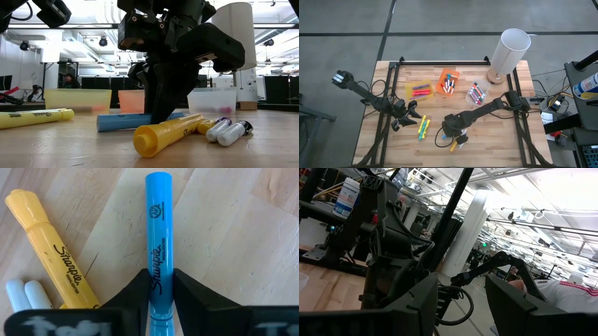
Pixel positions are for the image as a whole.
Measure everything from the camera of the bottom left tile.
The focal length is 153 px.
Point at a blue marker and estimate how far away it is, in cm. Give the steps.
Pixel: (158, 223)
Edges: (147, 254), (173, 253)
Span in pixels = sqrt((173 - 147)^2 + (254 - 253)^2) = 26 px
Actual span ≈ 1.6 cm
Depth = focal length * actual span / span in pixels = 153 * 1.6 / 26 = 9.4 cm
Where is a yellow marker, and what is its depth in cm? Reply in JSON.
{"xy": [51, 256], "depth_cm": 9.6}
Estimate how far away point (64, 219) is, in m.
0.112
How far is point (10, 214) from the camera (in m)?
0.113
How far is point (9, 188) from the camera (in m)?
0.113
